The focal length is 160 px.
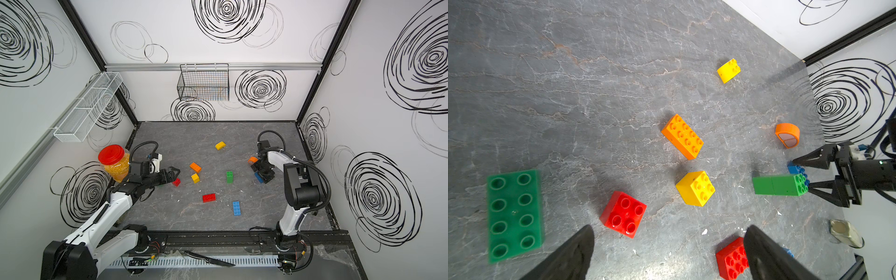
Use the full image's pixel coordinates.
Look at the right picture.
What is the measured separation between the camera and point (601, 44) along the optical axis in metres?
0.22

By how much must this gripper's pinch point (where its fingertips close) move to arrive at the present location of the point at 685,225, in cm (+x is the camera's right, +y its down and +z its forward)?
(2.3, 6.3, 13.2)

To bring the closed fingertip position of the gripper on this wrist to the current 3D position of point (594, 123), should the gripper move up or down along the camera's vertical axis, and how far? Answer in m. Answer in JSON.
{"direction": "up", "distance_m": 0.072}

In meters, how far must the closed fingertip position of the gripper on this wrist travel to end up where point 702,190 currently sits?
0.12

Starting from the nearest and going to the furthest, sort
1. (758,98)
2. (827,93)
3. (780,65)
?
(758,98) → (780,65) → (827,93)

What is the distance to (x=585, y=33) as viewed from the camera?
0.693 ft

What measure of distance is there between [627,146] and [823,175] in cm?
66.0

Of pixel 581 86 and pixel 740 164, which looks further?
pixel 740 164

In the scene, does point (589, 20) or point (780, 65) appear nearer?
point (589, 20)

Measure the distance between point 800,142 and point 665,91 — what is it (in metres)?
0.48

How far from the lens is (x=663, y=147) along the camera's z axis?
0.23 meters

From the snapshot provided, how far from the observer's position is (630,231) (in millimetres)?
150

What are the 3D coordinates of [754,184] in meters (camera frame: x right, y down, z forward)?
(0.174, 0.082, 0.321)

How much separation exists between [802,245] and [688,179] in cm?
37.6

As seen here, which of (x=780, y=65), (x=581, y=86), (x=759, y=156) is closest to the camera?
(x=581, y=86)

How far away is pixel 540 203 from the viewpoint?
144 mm

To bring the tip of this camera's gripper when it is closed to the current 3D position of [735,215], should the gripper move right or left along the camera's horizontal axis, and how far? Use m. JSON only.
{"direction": "right", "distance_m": 0.116}

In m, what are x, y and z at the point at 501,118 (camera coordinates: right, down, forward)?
(-0.164, -0.022, 0.151)

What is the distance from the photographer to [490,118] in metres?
0.15

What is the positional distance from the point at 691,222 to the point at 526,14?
0.32 metres

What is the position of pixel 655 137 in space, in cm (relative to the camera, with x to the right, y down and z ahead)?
(-2.2, -0.7, 23.2)

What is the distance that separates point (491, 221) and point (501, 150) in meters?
0.06

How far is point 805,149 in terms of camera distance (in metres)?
0.49

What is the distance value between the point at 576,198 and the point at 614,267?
0.271 ft

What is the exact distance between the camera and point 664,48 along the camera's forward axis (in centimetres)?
27.7

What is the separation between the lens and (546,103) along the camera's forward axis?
17.2 centimetres

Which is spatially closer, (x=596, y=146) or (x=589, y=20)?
(x=596, y=146)
